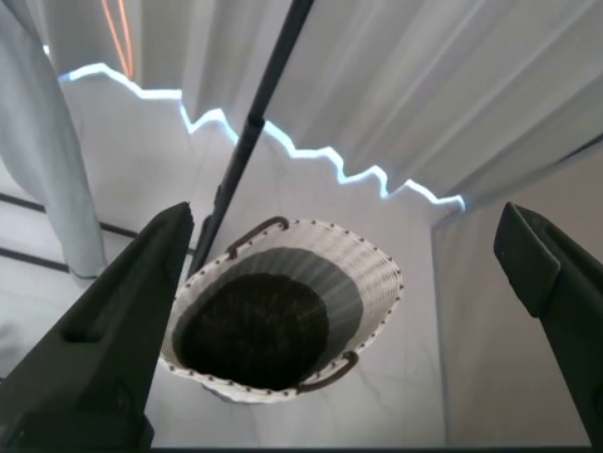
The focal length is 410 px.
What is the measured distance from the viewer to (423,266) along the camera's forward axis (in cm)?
153.2

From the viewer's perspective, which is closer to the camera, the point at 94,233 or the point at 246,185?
the point at 94,233

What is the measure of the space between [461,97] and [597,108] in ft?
1.411

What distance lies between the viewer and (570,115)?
1260 millimetres

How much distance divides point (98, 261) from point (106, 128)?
0.691m

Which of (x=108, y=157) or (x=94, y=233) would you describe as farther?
(x=108, y=157)

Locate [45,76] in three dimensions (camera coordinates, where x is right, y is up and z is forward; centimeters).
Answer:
(-24.2, 14.2, 38.9)

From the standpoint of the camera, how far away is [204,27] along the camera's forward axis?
3.729 ft

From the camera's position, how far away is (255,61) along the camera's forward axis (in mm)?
1207

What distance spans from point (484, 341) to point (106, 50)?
1.518 meters

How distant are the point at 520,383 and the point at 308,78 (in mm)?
1084

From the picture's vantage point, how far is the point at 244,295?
1184 millimetres

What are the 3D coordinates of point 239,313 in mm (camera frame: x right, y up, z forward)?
(-180, -256, 1201)

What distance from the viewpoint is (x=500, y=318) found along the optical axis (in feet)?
4.004

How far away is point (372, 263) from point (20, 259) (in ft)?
2.949

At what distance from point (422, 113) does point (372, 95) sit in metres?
0.184

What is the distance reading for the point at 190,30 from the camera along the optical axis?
47.01 inches

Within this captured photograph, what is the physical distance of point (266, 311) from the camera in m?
1.214

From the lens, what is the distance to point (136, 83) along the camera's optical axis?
4.589ft

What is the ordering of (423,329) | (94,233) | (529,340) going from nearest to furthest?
(94,233), (529,340), (423,329)

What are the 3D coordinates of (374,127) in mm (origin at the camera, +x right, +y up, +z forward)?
(259, 345, 1411)

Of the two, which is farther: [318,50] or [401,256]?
[401,256]

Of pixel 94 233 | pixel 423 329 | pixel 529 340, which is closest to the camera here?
pixel 94 233
